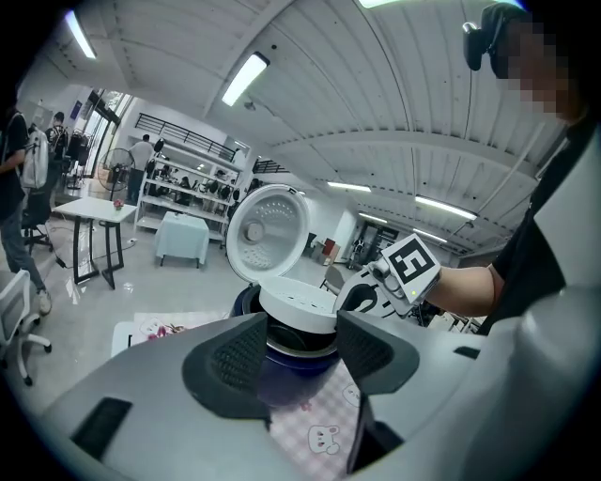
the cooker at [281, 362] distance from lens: 0.18 metres
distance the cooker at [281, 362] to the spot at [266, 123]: 3.61 metres
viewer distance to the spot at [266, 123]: 2.44 metres
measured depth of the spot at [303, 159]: 3.48 metres
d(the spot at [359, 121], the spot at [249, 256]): 2.46 metres
